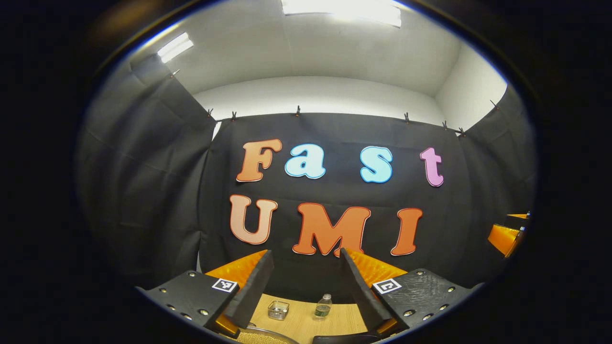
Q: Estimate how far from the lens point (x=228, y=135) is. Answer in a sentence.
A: It's about 93.8 cm away.
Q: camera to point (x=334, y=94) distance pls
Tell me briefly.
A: Estimated at 132.2 cm.
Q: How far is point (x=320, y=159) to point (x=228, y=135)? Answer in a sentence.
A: I get 67.5 cm.
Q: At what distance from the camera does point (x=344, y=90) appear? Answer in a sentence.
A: It's about 132.6 cm away.
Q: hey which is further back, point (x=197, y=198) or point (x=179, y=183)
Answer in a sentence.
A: I'd go with point (x=197, y=198).
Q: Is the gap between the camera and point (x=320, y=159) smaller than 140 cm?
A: yes
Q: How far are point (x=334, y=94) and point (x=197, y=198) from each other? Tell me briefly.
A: Just about 154.6 cm.
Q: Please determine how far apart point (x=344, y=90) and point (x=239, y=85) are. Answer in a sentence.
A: I'd say 122.0 cm.
